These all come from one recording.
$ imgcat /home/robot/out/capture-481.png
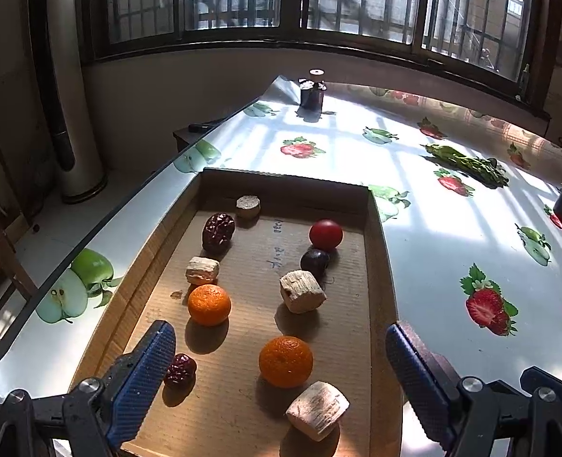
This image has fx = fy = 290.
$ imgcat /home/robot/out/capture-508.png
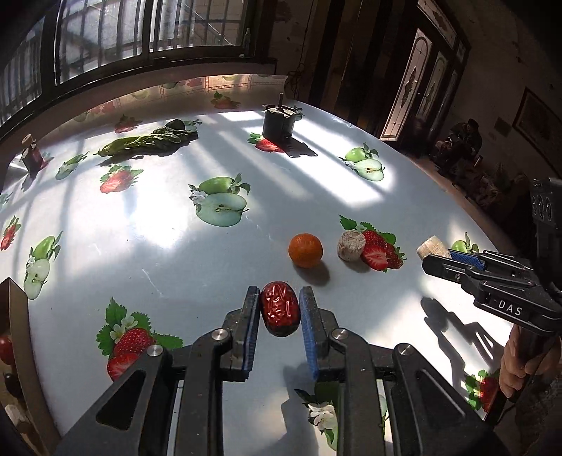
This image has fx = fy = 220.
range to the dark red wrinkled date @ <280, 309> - 4 in.
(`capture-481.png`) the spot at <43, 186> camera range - 58 in.
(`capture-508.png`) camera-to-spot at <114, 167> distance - 10 in.
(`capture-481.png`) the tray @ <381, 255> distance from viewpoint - 10 in.
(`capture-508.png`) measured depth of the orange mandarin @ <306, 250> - 7 in.
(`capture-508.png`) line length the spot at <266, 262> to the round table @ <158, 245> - 4 in.
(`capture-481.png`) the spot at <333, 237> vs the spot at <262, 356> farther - The spot at <333, 237>.
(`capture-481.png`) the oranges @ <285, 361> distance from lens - 7 in.
